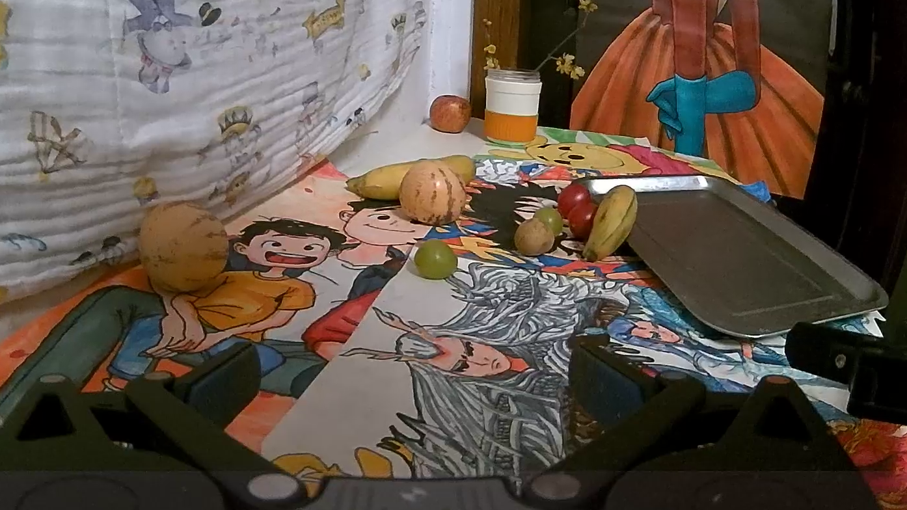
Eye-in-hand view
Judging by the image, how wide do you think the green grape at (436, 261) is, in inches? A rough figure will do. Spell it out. one inch
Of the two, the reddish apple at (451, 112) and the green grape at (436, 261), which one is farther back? the reddish apple
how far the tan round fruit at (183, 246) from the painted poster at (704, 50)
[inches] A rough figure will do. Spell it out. thirty-nine inches
